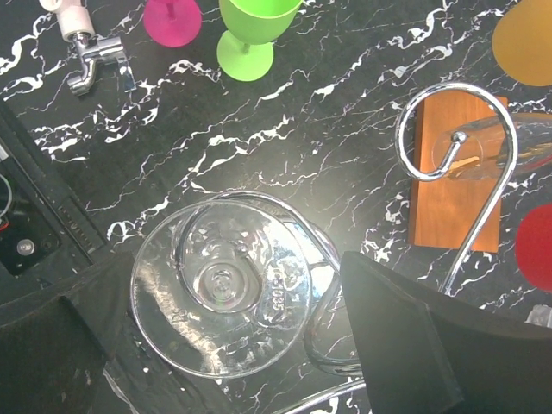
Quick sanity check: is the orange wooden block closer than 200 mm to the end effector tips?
no
